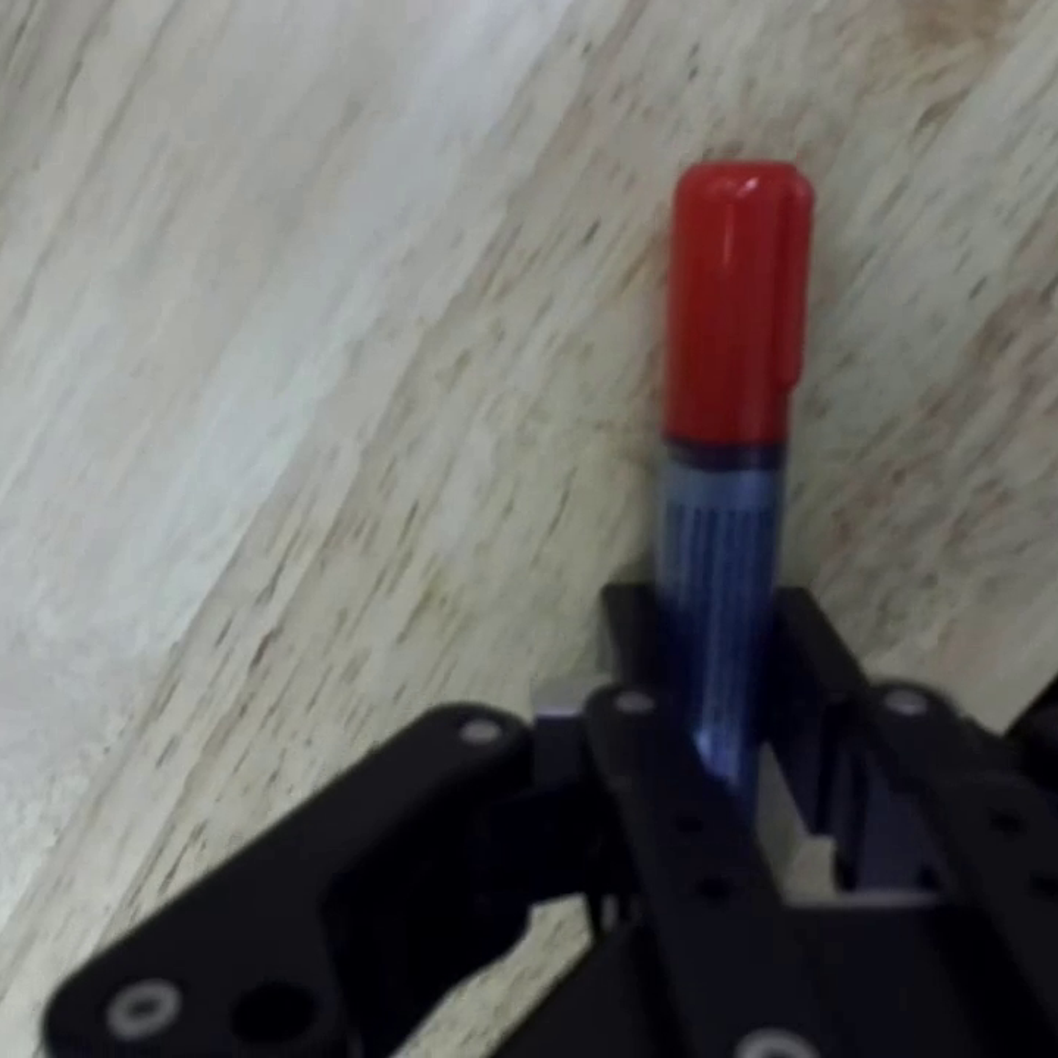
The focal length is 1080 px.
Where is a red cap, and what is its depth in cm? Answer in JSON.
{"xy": [745, 200], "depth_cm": 13.8}
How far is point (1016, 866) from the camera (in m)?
0.092
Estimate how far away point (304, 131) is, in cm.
14.9
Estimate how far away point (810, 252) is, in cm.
15.5
